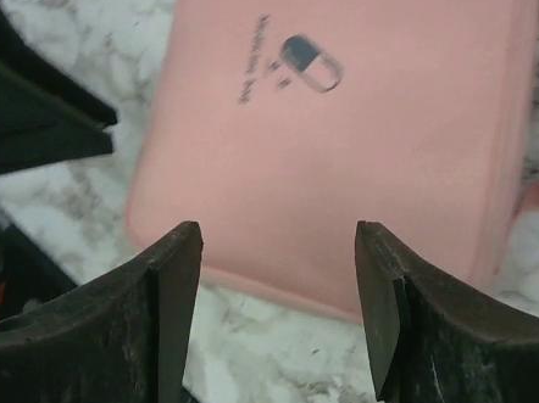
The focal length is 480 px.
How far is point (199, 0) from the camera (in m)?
0.297
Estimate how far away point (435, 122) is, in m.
0.227
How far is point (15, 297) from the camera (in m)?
0.478
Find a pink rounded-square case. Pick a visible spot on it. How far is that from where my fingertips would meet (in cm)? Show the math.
Where the fingertips would meet: at (277, 229), depth ≈ 14.9 cm
Pink rounded-square case: at (348, 79), depth ≈ 24.7 cm
Forward = object depth - fingertip depth = 24.7 - 14.9 = 9.8 cm
Right of the fingertips ≈ 3.2 cm
Down from the fingertips ≈ -6.5 cm
Distance = sqrt(forward^2 + right^2 + down^2) = sqrt(9.8^2 + 3.2^2 + (-6.5)^2) = 12.2 cm
